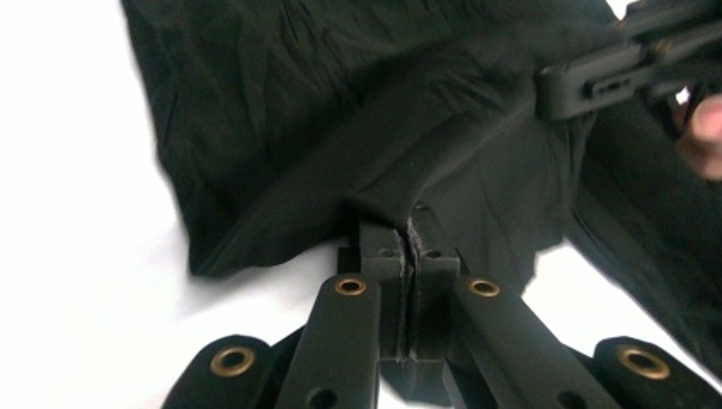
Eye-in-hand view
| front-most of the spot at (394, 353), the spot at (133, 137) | The spot at (394, 353). |
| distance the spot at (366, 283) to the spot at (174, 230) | 87 millimeters. |
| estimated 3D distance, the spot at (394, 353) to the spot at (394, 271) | 20 millimeters. |
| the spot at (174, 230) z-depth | 129 millimeters. |
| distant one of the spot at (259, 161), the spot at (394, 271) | The spot at (259, 161). |
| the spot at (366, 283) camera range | 73 millimeters. |
